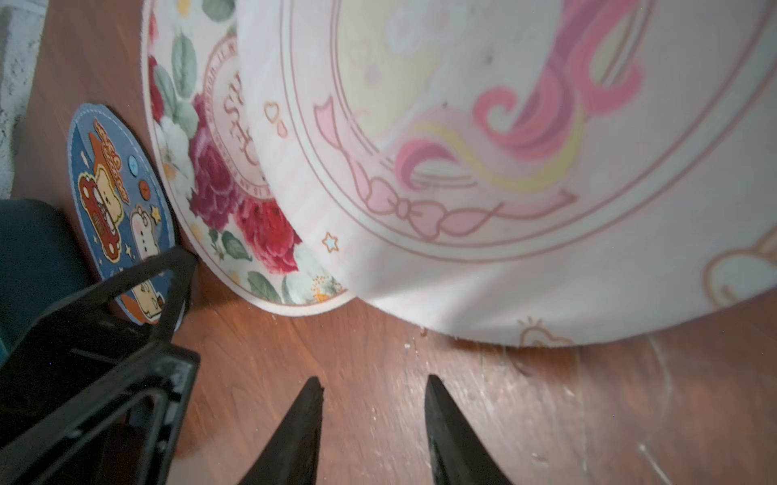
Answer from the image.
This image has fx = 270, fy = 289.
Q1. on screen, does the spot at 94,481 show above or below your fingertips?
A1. below

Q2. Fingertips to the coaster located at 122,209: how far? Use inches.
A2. 9.4

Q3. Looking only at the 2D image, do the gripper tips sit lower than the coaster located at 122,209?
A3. yes

